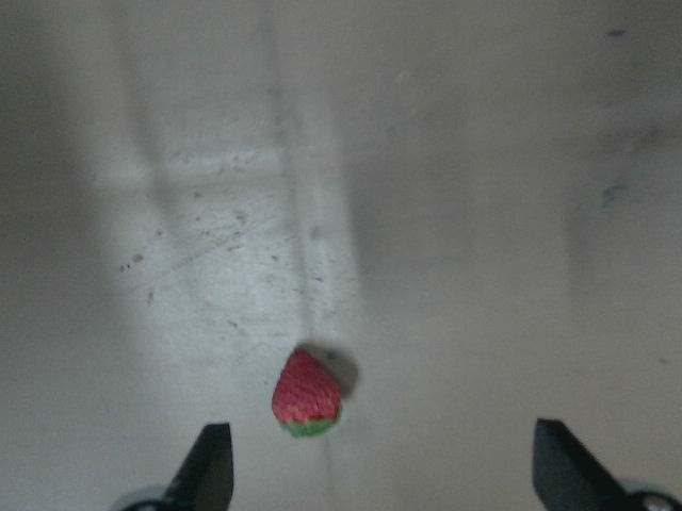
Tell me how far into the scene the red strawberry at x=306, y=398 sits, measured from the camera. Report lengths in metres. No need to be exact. roughly 0.21 m
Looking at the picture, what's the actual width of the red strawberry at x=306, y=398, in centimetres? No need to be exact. roughly 3 cm
